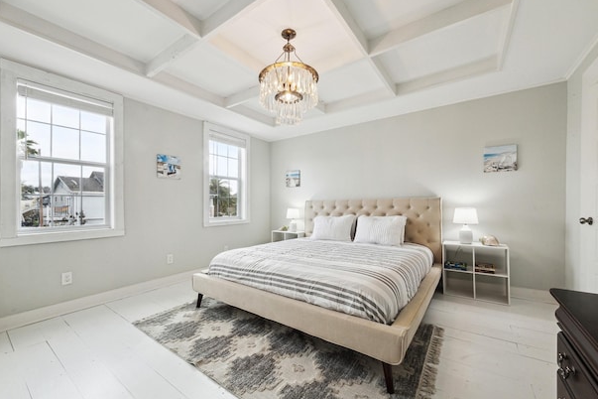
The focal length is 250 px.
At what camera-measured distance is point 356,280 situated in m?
1.73

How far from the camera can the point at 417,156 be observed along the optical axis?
11.5 feet

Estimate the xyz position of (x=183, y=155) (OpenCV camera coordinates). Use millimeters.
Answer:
(-1676, -644, 3594)

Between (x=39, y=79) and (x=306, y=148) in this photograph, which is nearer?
(x=39, y=79)

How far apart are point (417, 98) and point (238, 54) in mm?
2190

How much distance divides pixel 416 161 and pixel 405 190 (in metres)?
0.43

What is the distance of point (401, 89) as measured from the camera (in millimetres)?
2973

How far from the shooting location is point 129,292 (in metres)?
2.97

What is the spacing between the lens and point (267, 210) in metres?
5.07

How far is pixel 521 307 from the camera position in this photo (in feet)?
8.67

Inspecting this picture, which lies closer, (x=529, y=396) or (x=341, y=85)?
(x=529, y=396)

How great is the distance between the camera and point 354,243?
323cm

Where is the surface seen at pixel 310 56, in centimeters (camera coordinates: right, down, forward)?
(11, -141, 244)

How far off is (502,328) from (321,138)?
342cm

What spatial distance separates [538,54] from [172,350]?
395 cm

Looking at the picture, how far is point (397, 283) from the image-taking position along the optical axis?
5.96 feet

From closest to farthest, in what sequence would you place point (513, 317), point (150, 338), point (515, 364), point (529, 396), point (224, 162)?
point (529, 396)
point (515, 364)
point (150, 338)
point (513, 317)
point (224, 162)

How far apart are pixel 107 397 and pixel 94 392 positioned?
114 mm

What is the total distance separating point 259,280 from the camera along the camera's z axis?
2.14m

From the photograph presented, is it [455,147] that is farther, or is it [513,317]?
[455,147]

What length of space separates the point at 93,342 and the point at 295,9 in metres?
3.02

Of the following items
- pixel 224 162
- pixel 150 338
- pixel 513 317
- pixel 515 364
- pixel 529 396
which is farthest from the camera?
pixel 224 162

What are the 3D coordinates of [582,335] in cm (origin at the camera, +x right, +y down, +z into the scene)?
(79, 38, 70)
